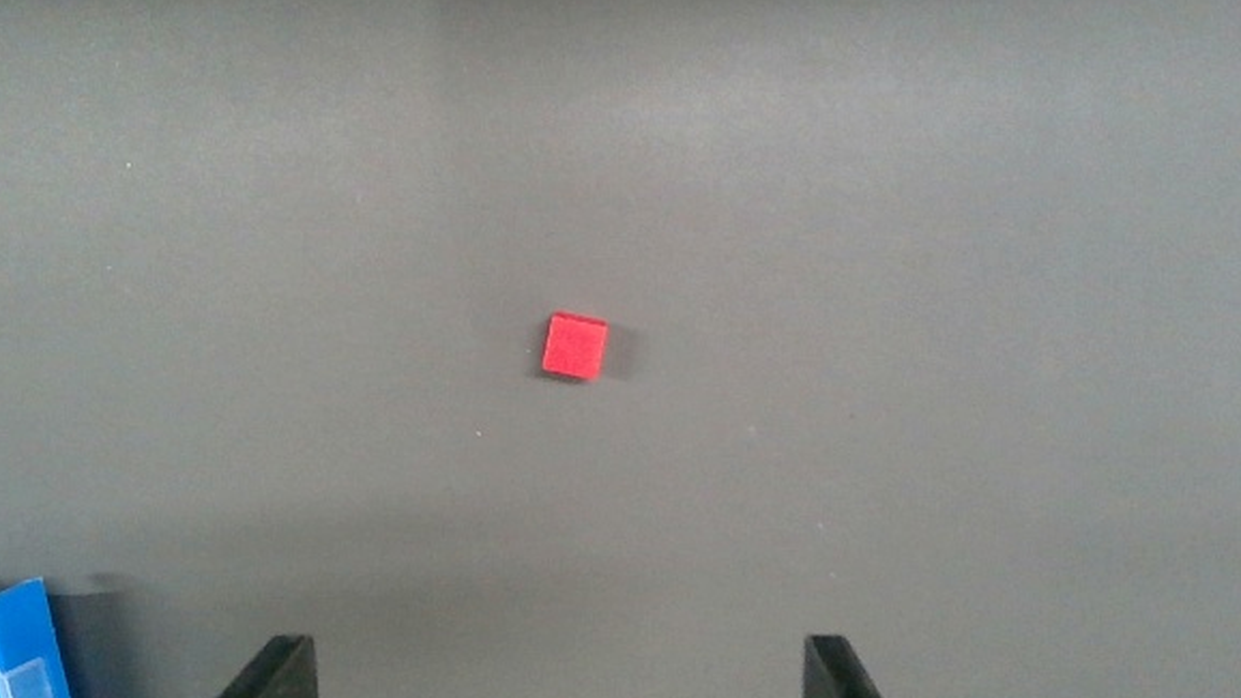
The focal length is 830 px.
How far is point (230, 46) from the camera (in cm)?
54.1
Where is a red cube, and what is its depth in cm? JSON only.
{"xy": [576, 342], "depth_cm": 55.4}
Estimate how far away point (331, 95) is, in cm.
54.6
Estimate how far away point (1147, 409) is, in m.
0.579
